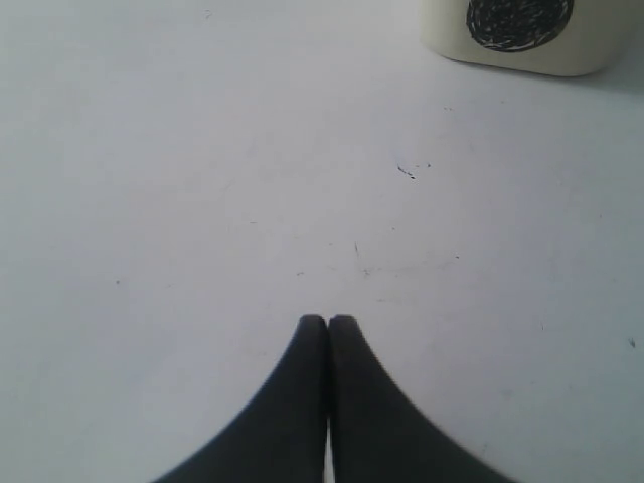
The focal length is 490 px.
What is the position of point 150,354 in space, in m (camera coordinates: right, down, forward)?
(-0.077, 0.062, 0.227)

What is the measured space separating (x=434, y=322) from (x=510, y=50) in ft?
0.764

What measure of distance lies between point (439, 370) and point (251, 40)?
31.9 centimetres

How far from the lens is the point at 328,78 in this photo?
38.5cm

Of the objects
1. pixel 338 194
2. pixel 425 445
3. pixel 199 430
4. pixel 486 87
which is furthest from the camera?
pixel 486 87

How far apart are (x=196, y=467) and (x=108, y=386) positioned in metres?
0.178

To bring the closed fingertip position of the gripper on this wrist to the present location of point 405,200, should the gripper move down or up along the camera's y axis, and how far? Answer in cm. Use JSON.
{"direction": "up", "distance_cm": 4.3}

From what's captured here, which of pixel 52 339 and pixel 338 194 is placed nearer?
pixel 52 339

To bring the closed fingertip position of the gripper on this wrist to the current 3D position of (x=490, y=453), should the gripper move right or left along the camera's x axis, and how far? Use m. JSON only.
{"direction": "right", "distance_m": 0.067}

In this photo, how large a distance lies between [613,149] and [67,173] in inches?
13.80

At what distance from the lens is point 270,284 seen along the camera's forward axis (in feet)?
0.831

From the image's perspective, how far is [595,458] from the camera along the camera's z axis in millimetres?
200

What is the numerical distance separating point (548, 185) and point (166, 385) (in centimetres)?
24.4

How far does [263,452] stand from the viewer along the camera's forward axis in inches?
2.57

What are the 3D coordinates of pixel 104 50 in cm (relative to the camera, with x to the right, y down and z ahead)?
(-17.7, -13.8, 40.9)

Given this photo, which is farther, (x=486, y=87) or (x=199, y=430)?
(x=486, y=87)

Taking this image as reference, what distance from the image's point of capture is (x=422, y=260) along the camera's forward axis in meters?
0.265

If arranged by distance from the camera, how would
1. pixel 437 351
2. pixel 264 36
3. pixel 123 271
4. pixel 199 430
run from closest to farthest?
pixel 199 430
pixel 437 351
pixel 123 271
pixel 264 36

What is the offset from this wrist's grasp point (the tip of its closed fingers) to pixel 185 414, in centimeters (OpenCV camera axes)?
(-5.8, 5.0, 8.9)

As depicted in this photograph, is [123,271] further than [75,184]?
No

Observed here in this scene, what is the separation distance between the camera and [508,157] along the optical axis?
12.74 inches

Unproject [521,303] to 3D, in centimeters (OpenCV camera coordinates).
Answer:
(10.0, 4.2, 24.8)

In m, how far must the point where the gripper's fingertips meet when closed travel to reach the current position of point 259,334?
0.121

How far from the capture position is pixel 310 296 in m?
0.249

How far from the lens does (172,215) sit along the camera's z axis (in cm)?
28.5

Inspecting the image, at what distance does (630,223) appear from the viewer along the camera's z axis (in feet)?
0.938

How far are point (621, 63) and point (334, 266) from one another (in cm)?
31.0
